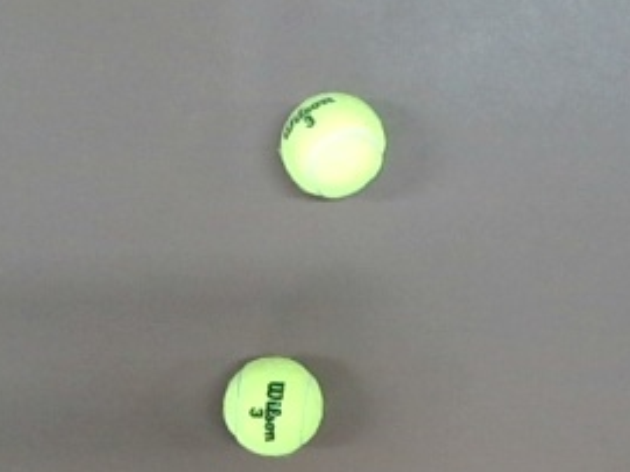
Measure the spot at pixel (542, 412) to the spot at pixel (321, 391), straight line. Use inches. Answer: As the crow flies, the spot at pixel (542, 412) to the spot at pixel (321, 391) is 6 in.
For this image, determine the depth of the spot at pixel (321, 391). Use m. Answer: Looking through the camera, the spot at pixel (321, 391) is about 0.65 m away.
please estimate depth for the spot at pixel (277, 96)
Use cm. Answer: The spot at pixel (277, 96) has a depth from the camera of 63 cm.
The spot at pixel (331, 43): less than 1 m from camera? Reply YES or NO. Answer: YES
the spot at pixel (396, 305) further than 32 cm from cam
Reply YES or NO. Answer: YES
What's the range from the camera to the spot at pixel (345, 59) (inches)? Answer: The estimated depth of the spot at pixel (345, 59) from the camera is 25 in.
